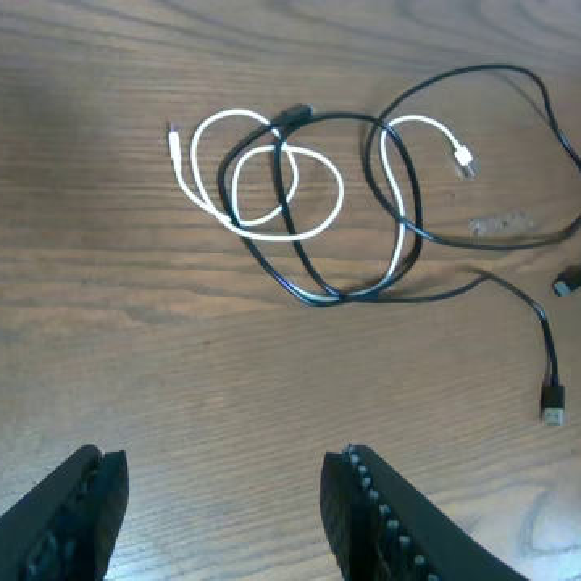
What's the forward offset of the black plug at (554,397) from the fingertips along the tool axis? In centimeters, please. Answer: In the pointing direction, the distance still to close between the jaws and the black plug at (554,397) is 28.7 centimeters.
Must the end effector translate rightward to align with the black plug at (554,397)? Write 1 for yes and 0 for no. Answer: 1
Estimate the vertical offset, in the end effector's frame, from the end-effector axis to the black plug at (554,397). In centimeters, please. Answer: The gripper's vertical error to the black plug at (554,397), expressed in its own frame, is 20.3 centimeters down.
